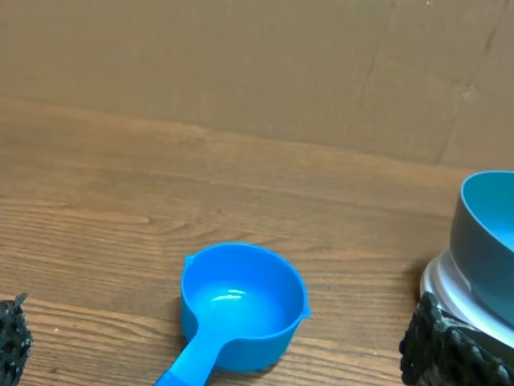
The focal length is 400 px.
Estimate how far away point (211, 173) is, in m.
0.495
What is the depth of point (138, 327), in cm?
28.9
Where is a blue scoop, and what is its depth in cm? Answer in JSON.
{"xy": [245, 310], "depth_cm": 30.6}
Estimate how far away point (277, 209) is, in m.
0.445
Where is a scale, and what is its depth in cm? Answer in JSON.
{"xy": [443, 281], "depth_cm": 31.9}
